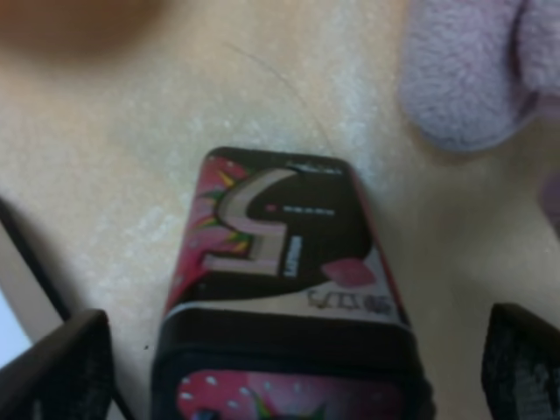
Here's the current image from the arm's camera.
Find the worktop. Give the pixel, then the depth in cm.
(106, 219), 15 centimetres

